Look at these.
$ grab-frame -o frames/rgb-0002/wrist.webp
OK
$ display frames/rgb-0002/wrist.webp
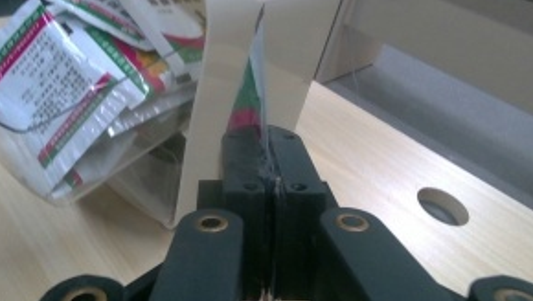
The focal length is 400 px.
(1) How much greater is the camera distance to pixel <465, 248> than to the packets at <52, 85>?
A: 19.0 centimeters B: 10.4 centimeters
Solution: A
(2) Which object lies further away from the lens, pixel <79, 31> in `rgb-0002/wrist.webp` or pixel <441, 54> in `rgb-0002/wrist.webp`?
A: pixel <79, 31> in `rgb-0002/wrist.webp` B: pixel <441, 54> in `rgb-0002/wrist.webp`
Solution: B
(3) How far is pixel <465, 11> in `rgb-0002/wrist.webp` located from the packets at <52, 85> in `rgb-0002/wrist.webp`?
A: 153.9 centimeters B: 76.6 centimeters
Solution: A
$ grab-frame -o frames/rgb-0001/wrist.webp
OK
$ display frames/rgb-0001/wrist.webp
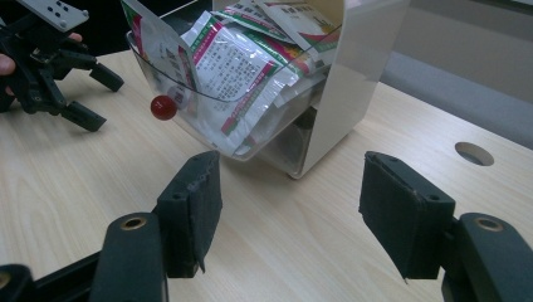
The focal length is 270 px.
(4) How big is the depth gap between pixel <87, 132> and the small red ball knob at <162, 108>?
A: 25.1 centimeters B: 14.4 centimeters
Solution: B
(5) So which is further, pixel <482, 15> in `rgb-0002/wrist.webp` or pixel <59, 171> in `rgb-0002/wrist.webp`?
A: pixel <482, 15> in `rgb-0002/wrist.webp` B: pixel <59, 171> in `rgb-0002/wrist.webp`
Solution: A
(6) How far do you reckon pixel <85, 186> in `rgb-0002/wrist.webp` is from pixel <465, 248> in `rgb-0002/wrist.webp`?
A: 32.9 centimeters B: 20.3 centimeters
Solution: A
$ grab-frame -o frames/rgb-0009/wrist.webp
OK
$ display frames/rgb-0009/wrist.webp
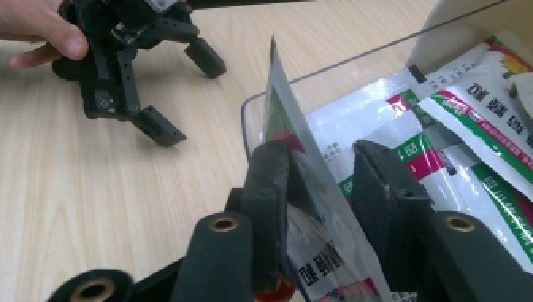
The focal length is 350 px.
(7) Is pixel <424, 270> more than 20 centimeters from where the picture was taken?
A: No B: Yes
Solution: A
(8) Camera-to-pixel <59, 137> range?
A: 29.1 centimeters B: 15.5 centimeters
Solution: A
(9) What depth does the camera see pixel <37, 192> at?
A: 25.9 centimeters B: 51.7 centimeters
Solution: A
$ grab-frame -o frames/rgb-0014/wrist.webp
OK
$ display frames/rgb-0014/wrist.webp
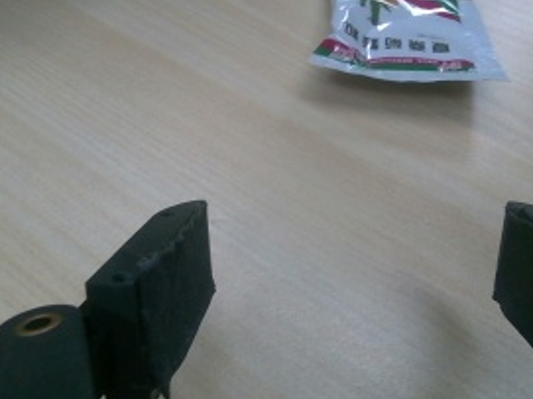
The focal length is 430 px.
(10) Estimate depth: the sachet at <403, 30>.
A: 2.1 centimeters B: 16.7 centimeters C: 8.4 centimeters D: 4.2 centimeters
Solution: B
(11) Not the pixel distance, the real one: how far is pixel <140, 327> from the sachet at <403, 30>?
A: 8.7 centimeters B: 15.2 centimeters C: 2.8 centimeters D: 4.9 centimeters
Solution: B
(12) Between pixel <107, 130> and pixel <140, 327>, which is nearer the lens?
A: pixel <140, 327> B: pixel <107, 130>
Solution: A
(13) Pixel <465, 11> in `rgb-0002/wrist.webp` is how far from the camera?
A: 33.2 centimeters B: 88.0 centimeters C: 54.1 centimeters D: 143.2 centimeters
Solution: D
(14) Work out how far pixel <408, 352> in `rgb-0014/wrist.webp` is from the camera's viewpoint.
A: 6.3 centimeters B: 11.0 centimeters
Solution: B
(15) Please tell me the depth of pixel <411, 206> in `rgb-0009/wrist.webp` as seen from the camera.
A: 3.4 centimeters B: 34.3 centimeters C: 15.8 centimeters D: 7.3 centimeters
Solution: D
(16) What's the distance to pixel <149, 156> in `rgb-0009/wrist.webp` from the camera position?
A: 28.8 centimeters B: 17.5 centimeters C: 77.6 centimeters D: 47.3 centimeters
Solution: A
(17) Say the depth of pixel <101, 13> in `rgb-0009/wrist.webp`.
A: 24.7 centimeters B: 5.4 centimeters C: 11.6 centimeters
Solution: A
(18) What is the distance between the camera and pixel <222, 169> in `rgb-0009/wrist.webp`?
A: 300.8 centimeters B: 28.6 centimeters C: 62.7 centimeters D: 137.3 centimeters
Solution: B
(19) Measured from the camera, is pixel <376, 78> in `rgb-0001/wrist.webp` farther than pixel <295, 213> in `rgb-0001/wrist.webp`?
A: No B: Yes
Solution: B
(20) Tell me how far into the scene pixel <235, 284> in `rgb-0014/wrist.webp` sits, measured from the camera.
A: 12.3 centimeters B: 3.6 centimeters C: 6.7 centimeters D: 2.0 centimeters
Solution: A
